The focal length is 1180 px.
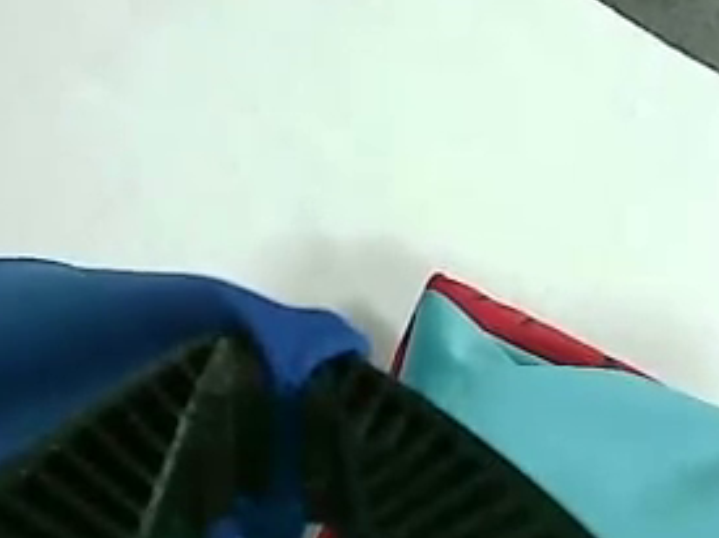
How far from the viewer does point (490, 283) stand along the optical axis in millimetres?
374

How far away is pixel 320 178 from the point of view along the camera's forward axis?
36.5 centimetres

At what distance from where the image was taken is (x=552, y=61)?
1.326ft

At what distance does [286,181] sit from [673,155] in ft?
0.462

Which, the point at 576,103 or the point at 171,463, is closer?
the point at 171,463

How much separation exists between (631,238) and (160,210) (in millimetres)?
158

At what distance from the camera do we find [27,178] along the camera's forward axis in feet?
1.102

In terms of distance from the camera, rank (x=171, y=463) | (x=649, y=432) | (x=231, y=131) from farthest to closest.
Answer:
(x=231, y=131), (x=649, y=432), (x=171, y=463)

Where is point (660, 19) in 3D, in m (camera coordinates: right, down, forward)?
(0.336, -0.279, 1.311)

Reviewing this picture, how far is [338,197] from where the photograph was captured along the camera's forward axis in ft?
1.198

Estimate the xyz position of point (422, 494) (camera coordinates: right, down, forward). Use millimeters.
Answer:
(6, 20, 106)

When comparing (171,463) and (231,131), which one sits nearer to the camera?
(171,463)

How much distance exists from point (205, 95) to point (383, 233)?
70mm

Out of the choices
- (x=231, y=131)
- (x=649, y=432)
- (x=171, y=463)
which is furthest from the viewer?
(x=231, y=131)

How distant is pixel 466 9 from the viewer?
1.309 ft

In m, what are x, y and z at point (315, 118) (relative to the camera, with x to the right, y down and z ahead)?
(-0.014, -0.048, 0.370)

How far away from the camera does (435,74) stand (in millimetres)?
388

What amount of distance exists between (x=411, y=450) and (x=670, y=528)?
0.647 feet

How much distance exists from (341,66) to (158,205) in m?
0.078

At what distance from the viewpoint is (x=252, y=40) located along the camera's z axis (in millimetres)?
370

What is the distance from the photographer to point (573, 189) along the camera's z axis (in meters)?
0.393

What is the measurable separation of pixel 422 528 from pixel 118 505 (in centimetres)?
2.6
